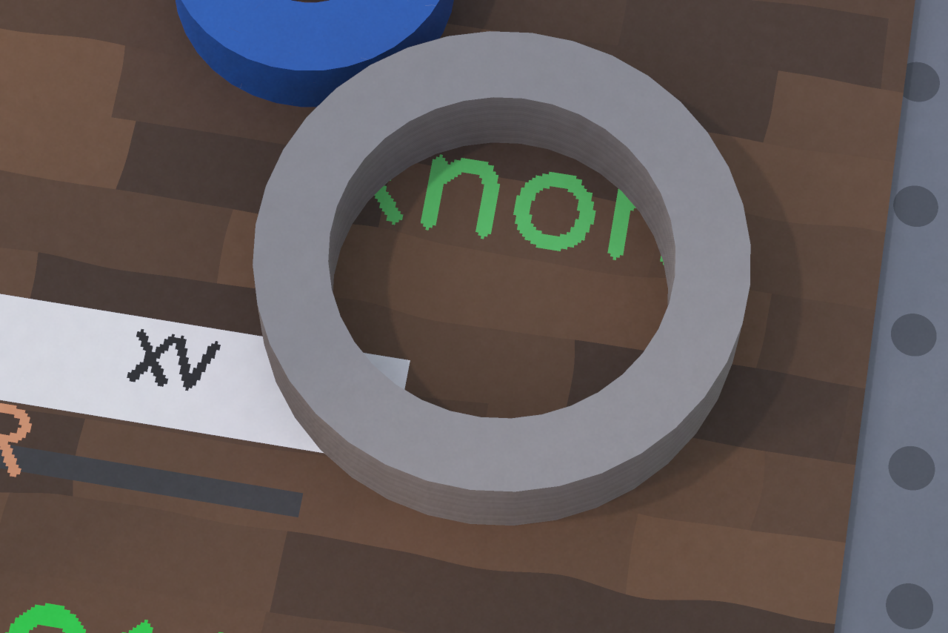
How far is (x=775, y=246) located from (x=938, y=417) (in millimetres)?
53

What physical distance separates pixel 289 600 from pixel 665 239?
0.116 m

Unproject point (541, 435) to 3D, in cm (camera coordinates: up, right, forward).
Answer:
(-2.5, 1.4, 62.3)

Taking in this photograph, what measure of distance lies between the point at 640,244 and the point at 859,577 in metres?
0.091

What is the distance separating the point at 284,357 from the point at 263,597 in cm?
5.3

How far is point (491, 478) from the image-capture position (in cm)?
62.0

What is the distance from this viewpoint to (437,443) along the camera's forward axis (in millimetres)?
623

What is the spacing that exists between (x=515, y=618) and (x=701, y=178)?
0.105 metres

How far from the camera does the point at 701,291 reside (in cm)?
63.6

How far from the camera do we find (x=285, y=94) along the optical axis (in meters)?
0.673

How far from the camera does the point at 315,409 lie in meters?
0.625

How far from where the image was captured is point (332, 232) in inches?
25.34

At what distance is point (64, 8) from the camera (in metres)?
0.687

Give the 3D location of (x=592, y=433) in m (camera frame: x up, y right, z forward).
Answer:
(-0.025, 0.025, 0.624)

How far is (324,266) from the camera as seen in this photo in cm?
63.7

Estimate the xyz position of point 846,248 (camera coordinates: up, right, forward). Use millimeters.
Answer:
(15, 85, 666)

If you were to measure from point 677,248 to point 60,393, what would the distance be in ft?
0.462

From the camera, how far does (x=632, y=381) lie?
62.8 cm
